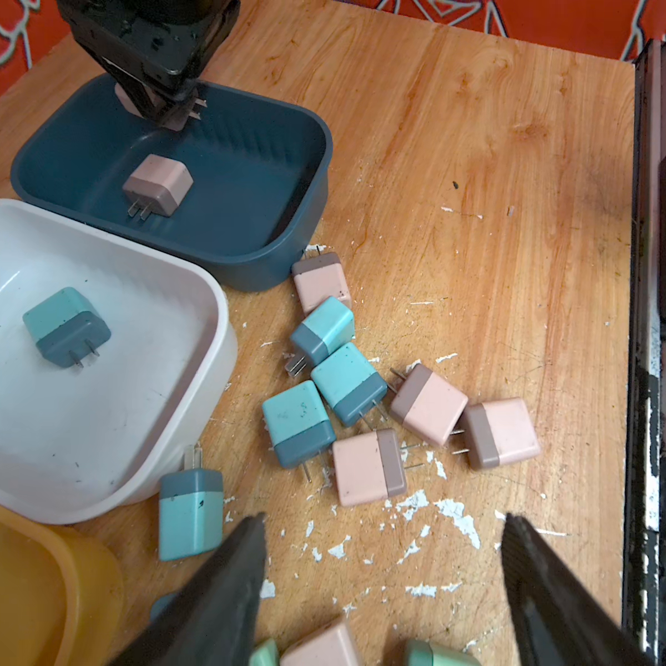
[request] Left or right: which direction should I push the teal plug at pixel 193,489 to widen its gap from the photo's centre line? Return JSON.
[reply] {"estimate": "left"}
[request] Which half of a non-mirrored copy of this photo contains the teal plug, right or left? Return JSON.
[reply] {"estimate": "left"}
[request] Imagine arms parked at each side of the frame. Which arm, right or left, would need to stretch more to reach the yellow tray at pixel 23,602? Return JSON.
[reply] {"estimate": "right"}
